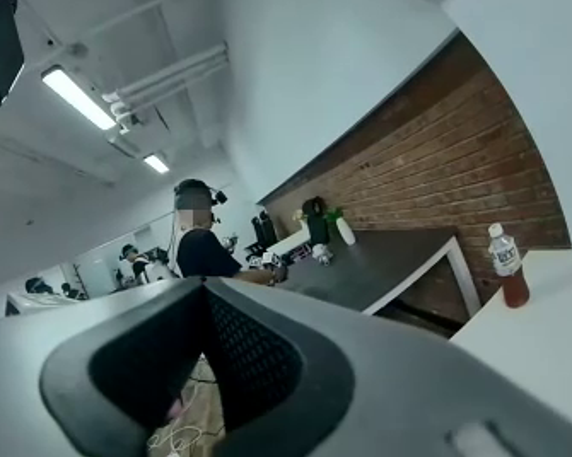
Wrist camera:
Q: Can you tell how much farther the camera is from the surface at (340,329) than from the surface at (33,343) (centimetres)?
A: 3.5 cm
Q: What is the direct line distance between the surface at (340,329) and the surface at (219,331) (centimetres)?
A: 4.8 cm
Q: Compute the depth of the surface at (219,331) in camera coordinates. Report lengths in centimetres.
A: 10.3 cm
